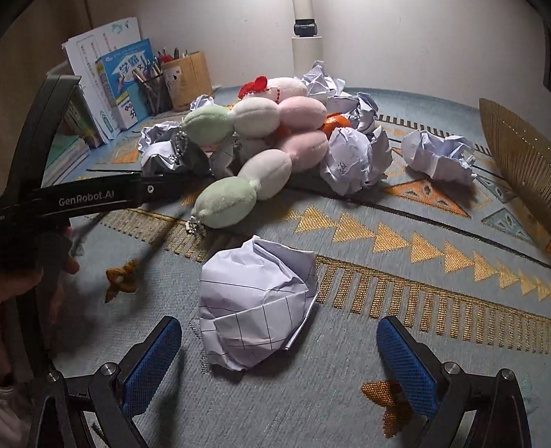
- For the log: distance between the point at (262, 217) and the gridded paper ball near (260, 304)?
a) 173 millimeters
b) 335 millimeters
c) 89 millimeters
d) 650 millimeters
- c
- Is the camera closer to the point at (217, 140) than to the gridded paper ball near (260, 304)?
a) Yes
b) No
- b
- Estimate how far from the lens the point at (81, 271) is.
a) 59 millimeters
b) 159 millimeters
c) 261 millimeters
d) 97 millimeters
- b
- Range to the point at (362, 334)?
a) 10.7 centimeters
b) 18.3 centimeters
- a
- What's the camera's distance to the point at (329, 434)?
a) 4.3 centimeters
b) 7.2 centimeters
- b
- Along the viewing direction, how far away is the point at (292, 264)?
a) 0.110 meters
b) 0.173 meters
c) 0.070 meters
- a
